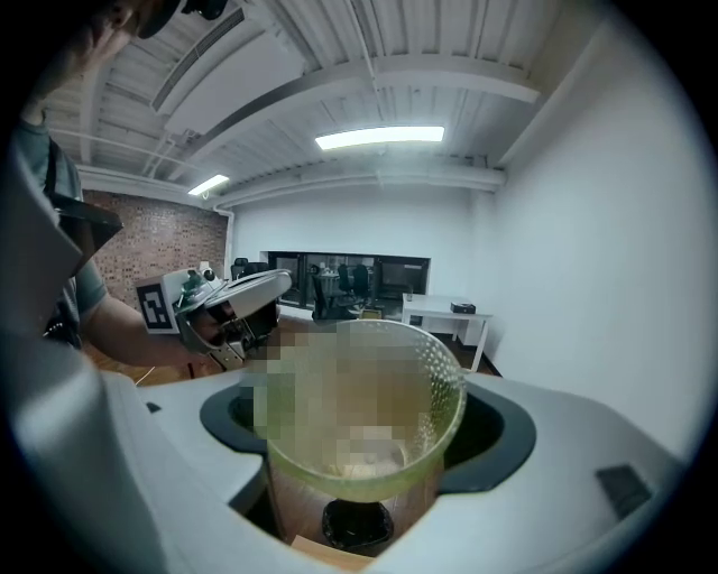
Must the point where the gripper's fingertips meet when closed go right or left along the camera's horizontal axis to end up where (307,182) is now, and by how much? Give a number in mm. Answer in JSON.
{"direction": "left", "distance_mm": 667}

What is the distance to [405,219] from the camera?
2.324m

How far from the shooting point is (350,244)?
8.633 ft

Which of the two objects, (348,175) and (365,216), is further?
(365,216)

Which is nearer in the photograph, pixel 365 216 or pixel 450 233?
pixel 450 233

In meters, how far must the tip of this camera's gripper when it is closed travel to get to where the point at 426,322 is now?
2.576

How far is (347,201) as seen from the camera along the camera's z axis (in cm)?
255.0

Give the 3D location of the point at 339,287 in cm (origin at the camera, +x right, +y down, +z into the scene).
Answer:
(-32.9, 10.0, 291.0)

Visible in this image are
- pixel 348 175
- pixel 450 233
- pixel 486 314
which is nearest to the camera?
pixel 486 314

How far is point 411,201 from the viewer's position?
2.262 metres

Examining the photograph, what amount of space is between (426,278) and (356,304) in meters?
1.206

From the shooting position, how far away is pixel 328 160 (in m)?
2.269

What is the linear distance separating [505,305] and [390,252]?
5.280ft

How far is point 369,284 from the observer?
279.5 centimetres

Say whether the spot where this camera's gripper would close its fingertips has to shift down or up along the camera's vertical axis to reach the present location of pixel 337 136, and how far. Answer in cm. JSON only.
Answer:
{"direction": "up", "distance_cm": 121.8}

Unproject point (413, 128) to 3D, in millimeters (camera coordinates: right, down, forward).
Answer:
(399, -1114, 950)

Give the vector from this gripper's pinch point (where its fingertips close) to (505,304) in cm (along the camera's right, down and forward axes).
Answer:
(150.5, 17.8, 130.1)

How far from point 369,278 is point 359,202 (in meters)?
1.226

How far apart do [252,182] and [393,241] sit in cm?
292.4

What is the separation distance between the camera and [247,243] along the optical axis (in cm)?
323.8

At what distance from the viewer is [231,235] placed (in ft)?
10.780

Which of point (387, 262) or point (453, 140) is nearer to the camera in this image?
point (453, 140)

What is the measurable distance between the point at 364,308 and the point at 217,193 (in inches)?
159.38

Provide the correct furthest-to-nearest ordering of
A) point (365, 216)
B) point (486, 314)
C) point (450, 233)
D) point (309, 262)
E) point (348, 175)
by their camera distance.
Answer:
point (309, 262) → point (365, 216) → point (450, 233) → point (348, 175) → point (486, 314)

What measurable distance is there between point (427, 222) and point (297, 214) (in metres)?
2.182

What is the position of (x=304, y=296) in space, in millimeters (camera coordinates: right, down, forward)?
(-1073, 295, 3294)

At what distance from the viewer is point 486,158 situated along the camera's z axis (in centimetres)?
161.0
